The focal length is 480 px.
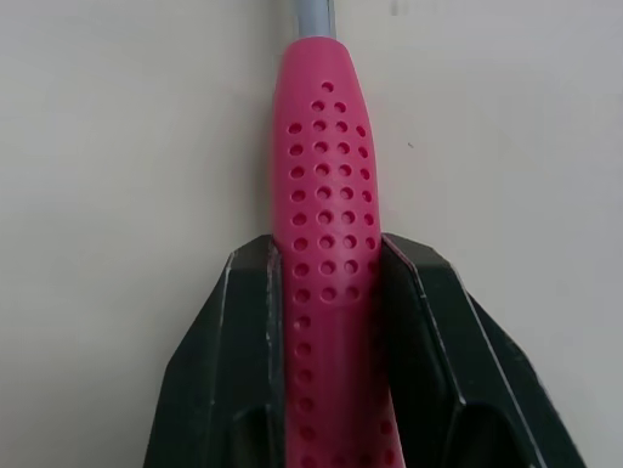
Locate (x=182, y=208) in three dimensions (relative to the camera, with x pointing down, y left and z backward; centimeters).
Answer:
(-0.6, 2.9, -10.8)

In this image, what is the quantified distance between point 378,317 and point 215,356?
3.2 centimetres

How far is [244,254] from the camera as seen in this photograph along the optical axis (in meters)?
0.08

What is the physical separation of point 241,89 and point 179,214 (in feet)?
0.11

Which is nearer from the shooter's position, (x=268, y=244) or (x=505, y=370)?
(x=505, y=370)

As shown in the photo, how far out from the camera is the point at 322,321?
8.2cm

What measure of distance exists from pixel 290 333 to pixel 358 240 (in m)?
0.02

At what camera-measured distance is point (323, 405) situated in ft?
0.26

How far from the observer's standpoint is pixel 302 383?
8.0 cm

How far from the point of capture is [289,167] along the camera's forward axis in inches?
3.64

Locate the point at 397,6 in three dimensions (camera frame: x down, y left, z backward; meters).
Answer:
(-0.060, -0.023, -0.126)

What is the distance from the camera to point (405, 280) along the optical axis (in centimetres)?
7.3

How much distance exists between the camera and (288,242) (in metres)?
0.09

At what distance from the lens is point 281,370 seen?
0.207 feet

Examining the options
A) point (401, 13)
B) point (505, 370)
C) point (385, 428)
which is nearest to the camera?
point (505, 370)

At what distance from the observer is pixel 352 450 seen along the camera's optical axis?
7.8 centimetres

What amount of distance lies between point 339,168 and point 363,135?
1.1cm

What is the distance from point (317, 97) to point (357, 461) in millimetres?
67

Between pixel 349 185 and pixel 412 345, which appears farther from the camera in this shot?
pixel 349 185

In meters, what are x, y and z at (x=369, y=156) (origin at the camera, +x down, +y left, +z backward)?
(-0.015, -0.012, -0.095)

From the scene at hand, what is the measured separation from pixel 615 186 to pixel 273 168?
0.281ft

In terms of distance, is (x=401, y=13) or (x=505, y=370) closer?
(x=505, y=370)

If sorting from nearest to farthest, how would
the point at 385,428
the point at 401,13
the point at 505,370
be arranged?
the point at 505,370 < the point at 385,428 < the point at 401,13
